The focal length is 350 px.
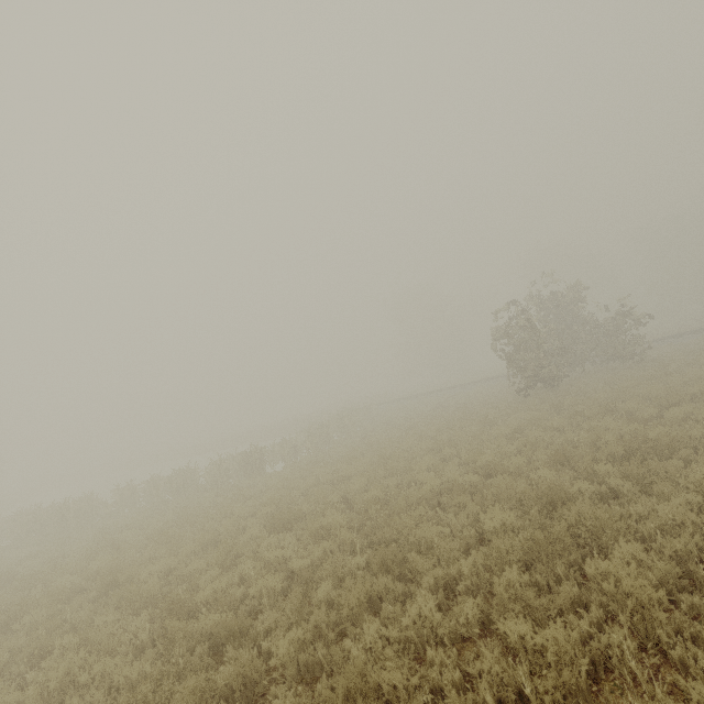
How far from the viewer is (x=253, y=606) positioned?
21.9 ft

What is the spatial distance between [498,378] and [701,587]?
3073 cm

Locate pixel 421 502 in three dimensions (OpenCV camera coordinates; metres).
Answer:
(1.82, 3.90, 9.15)

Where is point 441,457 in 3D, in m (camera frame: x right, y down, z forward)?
(3.38, 3.97, 13.29)

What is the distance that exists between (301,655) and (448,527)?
374 cm

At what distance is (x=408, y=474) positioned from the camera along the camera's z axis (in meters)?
11.6

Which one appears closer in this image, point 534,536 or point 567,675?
point 567,675

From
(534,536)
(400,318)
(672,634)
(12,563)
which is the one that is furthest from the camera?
(400,318)

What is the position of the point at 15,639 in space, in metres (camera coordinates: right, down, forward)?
(-6.71, 5.74, 7.03)

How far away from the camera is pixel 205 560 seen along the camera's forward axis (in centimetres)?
915

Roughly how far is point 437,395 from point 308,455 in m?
19.5

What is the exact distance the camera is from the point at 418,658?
4.75 metres

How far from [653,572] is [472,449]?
808 cm

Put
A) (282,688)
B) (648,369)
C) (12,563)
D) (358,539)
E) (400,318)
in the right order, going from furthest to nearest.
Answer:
(400,318), (648,369), (12,563), (358,539), (282,688)

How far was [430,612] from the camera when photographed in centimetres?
487

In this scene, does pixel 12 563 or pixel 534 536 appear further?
pixel 12 563

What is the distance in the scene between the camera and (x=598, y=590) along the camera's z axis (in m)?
5.02

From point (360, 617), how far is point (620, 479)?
632 cm

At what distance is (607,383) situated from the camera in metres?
17.9

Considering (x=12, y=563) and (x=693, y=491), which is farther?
(x=12, y=563)

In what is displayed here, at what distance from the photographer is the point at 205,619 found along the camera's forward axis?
600 cm
